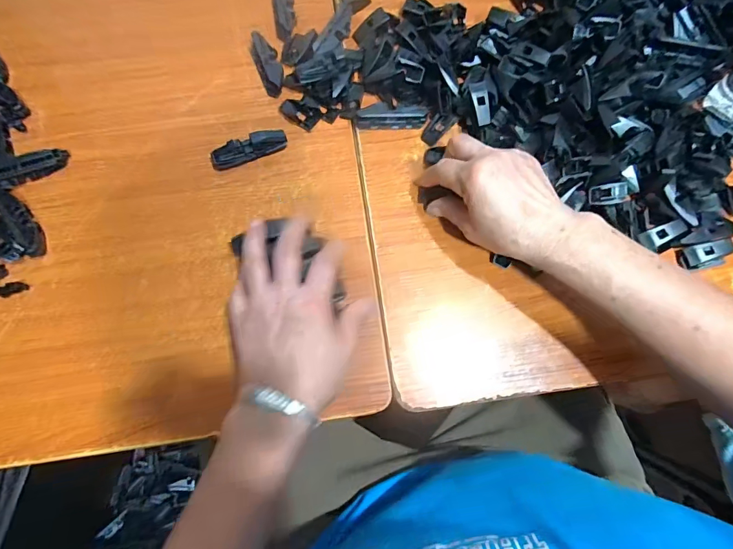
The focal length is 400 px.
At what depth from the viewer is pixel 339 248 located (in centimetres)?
35.9

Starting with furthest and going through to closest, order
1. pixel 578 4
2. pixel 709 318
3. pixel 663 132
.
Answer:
1. pixel 578 4
2. pixel 663 132
3. pixel 709 318

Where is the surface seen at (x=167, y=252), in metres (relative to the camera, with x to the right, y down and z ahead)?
(-0.186, -0.021, 0.379)

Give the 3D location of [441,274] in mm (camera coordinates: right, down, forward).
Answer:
(69, 0, 376)

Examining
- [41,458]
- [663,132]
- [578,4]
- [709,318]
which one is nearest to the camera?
[709,318]

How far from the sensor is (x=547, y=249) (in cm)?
30.1

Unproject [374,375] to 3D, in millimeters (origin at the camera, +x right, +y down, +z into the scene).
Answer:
(7, 88, 351)

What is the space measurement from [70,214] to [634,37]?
0.575 metres

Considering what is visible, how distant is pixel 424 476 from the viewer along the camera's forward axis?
0.355 metres

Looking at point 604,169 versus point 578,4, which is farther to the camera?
point 578,4

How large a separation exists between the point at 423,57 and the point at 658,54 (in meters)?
0.248

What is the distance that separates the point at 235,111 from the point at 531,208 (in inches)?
12.34

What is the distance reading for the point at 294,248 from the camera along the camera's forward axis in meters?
0.335

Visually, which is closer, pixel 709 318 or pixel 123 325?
pixel 709 318

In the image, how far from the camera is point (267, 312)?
311 millimetres

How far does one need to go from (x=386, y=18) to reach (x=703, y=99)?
0.354 m

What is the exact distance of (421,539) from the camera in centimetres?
25.8

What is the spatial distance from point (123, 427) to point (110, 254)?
15.9 centimetres

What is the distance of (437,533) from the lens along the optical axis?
0.257 m

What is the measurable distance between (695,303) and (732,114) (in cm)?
29.0

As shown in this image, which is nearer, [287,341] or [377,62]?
[287,341]

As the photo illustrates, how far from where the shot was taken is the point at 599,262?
0.955ft

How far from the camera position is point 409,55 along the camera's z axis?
1.418ft
